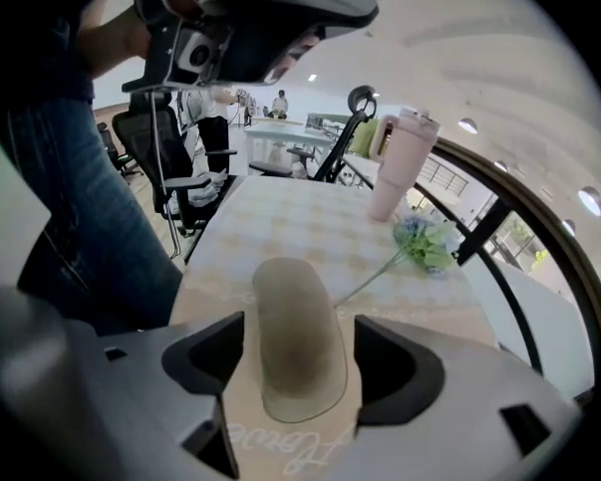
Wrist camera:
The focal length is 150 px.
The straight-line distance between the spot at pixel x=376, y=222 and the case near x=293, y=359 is thirty-five centimetres.
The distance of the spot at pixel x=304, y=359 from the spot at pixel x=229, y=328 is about ten centimetres.
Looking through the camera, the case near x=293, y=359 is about twelve centimetres away.
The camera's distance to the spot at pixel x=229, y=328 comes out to seven centimetres.
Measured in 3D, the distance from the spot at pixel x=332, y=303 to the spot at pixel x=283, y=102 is three hundred sixteen centimetres.
